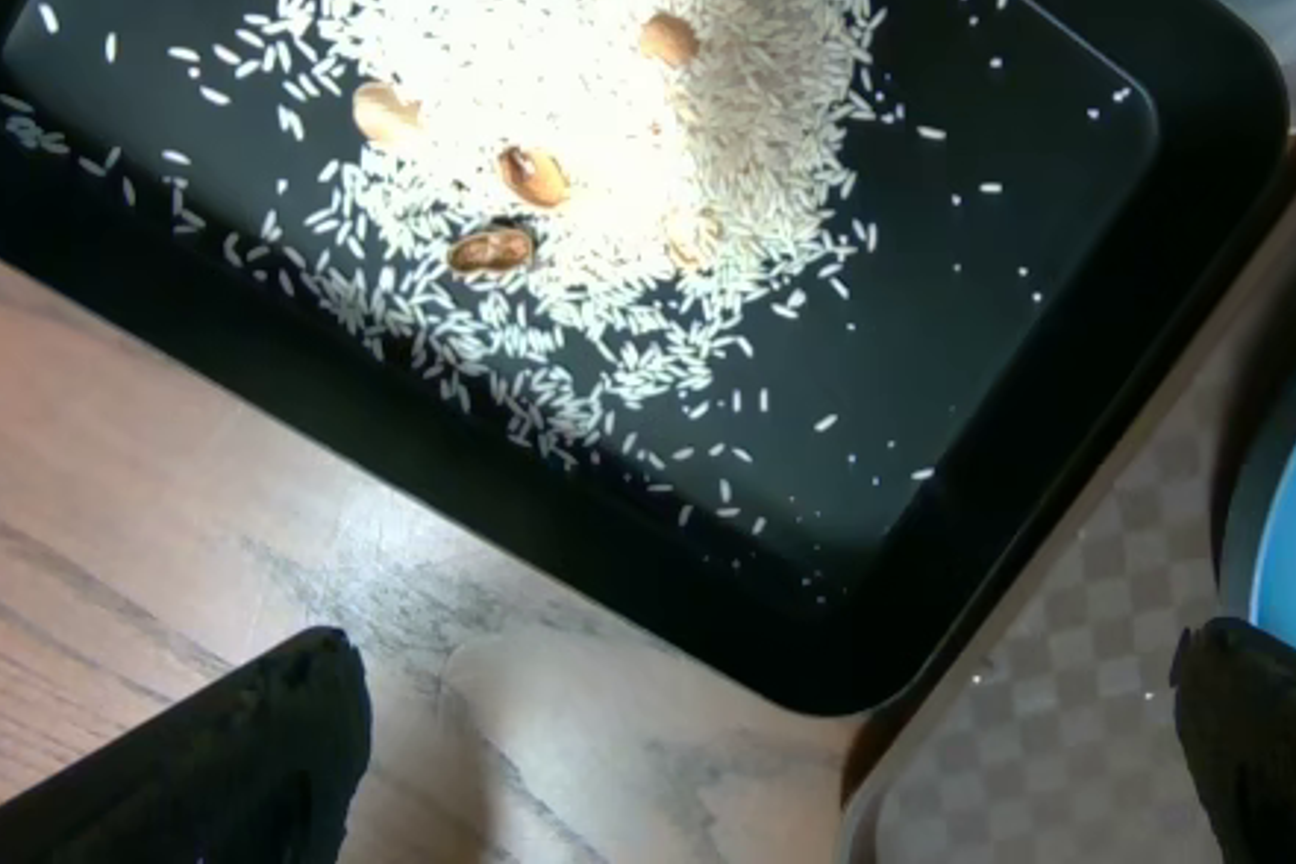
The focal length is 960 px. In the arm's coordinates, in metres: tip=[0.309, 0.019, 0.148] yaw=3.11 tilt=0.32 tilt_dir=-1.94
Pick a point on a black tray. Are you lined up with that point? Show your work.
Black tray: pixel (977, 374)
Where the gripper would land: (695, 376)
Gap right in the picture ≈ 0.074 m
Gap up in the picture ≈ 0.000 m
Picture right, in the arm's axes = (cos(yaw), sin(yaw)) = (cos(3.11), sin(3.11)) = (-1.000, 0.032)
Picture up, in the arm's axes = (-sin(yaw), cos(yaw)) = (-0.032, -1.000)
Move = gap right × picture right + gap up × picture up = 0.074 × (-1.000, 0.032) + 0.000 × (-0.032, -1.000) = (-0.074, 0.002) m
Goal = tip + move = (0.309, 0.019) + (-0.074, 0.002) = (0.235, 0.021) m
Distance to move = √((-0.074)² + 0.002²) = 0.074 m
Lined up (within 0.02 m)? 0.074 ≥ 0.02, so no
